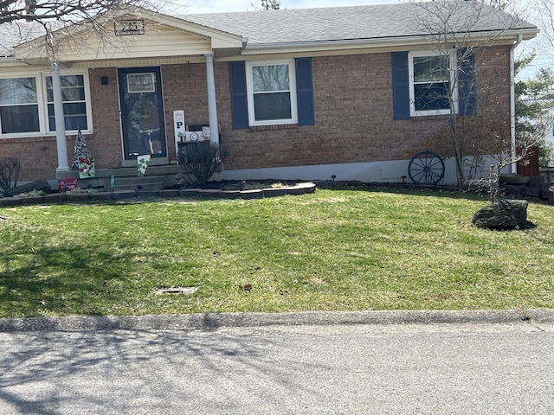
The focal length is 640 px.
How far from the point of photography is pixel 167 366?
5121 mm

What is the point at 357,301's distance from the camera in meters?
6.73

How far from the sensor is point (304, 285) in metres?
7.26

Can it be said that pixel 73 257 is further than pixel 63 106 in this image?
No

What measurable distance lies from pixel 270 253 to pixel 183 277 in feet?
4.47

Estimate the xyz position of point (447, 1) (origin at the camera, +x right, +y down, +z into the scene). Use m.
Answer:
(4.92, -5.94, 18.38)

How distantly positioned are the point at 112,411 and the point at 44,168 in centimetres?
1216

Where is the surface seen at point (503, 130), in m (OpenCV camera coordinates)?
(5.55, -1.90, 15.66)

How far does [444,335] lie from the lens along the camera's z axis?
5.90m

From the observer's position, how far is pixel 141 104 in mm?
15586

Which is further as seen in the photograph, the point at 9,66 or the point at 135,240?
the point at 9,66

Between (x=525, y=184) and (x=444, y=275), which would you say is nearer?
(x=444, y=275)

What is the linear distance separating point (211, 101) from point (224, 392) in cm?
1034

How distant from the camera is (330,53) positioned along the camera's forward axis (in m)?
15.3

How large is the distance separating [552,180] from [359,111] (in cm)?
529

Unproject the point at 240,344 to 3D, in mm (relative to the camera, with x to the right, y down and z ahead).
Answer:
(-326, 1214, 5656)

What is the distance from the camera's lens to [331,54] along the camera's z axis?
50.3 feet

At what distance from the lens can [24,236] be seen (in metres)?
9.26

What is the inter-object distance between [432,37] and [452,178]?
3.45 metres

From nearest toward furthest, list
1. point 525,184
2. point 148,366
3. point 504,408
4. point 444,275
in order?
point 504,408, point 148,366, point 444,275, point 525,184

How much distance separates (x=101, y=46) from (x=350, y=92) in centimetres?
586

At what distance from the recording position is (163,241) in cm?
893

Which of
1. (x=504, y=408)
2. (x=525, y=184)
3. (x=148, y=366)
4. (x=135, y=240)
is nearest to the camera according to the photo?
(x=504, y=408)
